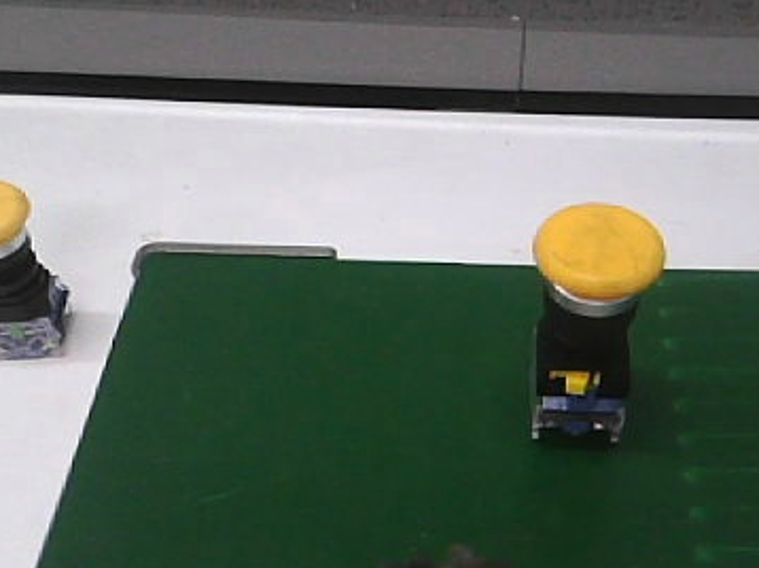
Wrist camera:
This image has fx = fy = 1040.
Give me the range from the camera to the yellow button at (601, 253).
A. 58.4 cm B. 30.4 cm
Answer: B
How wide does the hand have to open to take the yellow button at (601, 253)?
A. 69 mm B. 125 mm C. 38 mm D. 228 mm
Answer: C
